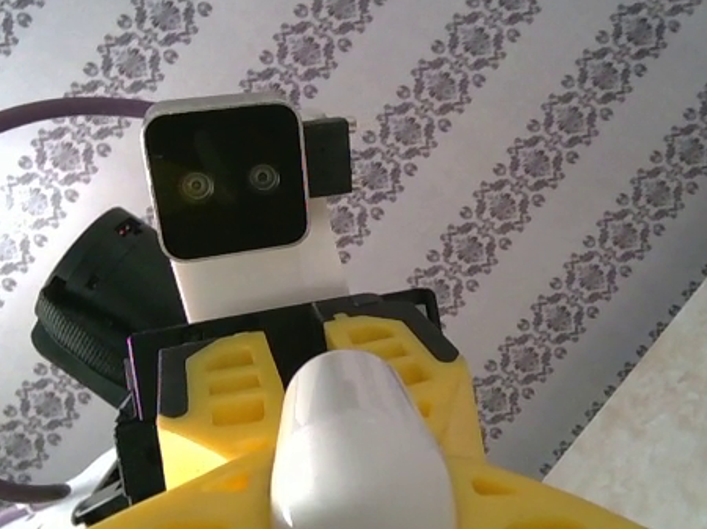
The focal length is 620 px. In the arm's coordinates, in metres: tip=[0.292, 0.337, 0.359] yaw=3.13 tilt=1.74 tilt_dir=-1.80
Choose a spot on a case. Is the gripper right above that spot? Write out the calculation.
Case: at (358, 477)
Spot straight below the gripper: below the image
Gap right in the image ≈ 0.012 m
Gap up in the image ≈ -0.026 m, ignoring height (the point only appears above the landing spot because of the viewpoint)
Image right, in the arm's axes = (cos(yaw), sin(yaw)) = (cos(3.13), sin(3.13)) = (-1.000, 0.012)
Image up, in the arm's axes = (-sin(yaw), cos(yaw)) = (-0.012, -1.000)
Move = gap right × image right + gap up × image up = 0.012 × (-1.000, 0.012) + (-0.026) × (-0.012, -1.000) = (-0.012, 0.026) m
New position = tip + move = (0.292, 0.337) + (-0.012, 0.026) = (0.280, 0.363) m
Length of the move = √((-0.012)² + 0.026²) = 0.029 m
Lined up (within 0.02 m)? 0.029 ≥ 0.02, so no
